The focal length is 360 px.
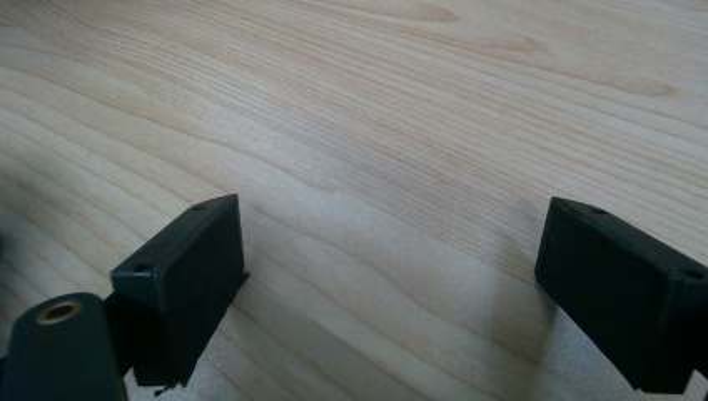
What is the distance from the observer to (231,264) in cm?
8.3

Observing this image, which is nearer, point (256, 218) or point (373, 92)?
point (256, 218)

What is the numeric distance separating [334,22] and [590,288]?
0.430 feet

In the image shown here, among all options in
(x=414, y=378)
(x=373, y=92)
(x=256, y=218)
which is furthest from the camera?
(x=373, y=92)

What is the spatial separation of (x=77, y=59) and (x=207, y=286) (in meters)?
0.126

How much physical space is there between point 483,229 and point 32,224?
134 mm

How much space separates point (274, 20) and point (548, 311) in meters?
0.144

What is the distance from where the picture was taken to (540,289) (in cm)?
9.8

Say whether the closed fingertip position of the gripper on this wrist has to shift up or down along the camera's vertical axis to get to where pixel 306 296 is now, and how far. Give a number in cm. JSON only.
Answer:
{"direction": "down", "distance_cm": 1.9}

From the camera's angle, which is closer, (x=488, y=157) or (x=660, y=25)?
(x=488, y=157)

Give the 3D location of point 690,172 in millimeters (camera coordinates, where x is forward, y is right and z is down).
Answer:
(114, 106, -9)

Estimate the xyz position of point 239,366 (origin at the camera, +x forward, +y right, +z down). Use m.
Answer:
(0.089, -0.028, 0.041)

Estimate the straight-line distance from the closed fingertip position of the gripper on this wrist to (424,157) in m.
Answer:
0.025

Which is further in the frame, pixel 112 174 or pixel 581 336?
pixel 112 174

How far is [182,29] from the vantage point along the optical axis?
14.8 cm

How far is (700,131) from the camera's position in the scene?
4.77 inches

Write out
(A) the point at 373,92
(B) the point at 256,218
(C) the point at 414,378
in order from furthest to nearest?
(A) the point at 373,92
(B) the point at 256,218
(C) the point at 414,378

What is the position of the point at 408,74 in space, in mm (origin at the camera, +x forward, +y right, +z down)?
(135, 20, -47)

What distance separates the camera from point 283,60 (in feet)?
0.455

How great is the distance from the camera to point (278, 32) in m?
0.146

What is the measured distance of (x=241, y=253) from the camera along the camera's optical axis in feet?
0.301

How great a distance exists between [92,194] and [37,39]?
0.085 metres

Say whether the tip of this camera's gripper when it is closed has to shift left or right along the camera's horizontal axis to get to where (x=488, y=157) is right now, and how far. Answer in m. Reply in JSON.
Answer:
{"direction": "right", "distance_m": 0.035}

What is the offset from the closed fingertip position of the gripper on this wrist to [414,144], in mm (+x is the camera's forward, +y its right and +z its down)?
(8, 11, -25)

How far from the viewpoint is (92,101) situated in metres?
0.130

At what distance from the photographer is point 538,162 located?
4.58 inches
